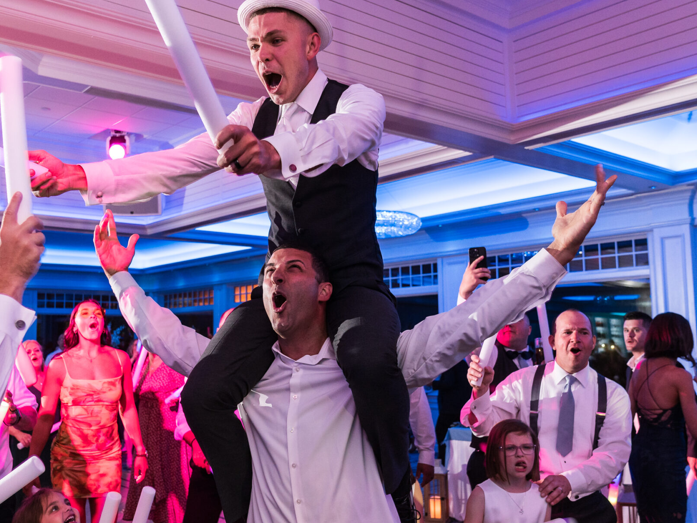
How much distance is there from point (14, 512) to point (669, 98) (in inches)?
172

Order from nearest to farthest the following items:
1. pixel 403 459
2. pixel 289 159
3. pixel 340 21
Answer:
1. pixel 289 159
2. pixel 403 459
3. pixel 340 21

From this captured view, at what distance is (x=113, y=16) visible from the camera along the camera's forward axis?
139 inches

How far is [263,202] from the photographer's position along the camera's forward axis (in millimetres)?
8061

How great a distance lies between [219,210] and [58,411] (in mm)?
5143

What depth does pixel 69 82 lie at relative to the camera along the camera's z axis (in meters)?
4.32

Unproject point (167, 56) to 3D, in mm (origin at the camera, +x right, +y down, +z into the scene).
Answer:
(-970, -1094, 3827)

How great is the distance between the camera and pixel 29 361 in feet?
16.3

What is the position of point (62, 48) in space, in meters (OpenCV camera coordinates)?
(-1.41, -1.05, 3.50)

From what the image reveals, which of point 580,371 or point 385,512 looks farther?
point 580,371

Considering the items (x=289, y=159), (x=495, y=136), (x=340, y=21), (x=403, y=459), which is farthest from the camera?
(x=495, y=136)

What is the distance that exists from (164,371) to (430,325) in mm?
4281

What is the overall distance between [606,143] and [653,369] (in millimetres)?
3716

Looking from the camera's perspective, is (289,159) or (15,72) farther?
(289,159)

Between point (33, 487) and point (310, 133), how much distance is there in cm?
361

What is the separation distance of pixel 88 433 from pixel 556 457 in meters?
2.38

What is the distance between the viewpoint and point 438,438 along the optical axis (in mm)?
9594

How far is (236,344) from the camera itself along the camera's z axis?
72.6 inches

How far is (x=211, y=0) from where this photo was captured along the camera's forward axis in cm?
395

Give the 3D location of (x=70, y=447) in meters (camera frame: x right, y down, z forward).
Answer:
(-1.49, 0.99, 3.82)

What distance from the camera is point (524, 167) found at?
9.37 metres

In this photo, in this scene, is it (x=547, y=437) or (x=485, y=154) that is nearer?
(x=547, y=437)

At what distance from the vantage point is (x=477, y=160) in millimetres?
7907
